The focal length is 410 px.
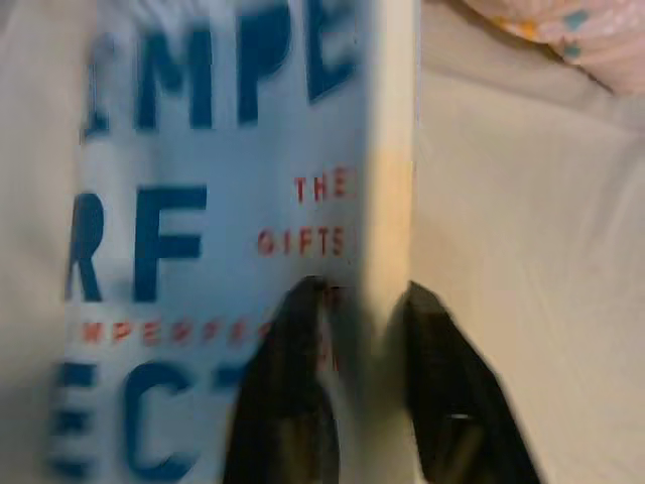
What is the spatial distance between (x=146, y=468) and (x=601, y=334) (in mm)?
327

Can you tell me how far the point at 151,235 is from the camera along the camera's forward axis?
5.39 inches

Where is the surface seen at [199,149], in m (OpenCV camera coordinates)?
(-0.042, -0.030, 0.140)

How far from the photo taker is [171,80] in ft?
0.482

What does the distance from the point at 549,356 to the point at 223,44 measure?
0.900ft

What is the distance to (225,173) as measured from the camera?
0.136 m

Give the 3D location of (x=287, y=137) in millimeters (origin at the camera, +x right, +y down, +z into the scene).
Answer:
(-10, -31, 127)

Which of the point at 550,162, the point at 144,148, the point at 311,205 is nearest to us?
the point at 311,205

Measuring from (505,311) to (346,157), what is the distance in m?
0.207

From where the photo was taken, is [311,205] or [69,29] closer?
[311,205]

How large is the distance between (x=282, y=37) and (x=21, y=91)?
0.112 metres

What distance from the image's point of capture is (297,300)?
90 mm

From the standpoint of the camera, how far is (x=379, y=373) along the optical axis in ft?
0.294

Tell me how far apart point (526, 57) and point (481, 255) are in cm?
18.5

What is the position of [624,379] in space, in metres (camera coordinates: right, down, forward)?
(0.233, 0.108, 0.318)

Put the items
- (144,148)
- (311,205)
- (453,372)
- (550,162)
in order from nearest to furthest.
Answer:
(453,372)
(311,205)
(144,148)
(550,162)

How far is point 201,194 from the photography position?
0.137 m

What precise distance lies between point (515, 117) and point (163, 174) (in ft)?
0.908

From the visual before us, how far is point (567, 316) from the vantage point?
0.978ft

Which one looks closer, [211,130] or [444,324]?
[444,324]

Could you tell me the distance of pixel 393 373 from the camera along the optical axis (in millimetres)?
90

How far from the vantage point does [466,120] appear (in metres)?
0.286

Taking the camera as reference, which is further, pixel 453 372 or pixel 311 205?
pixel 311 205
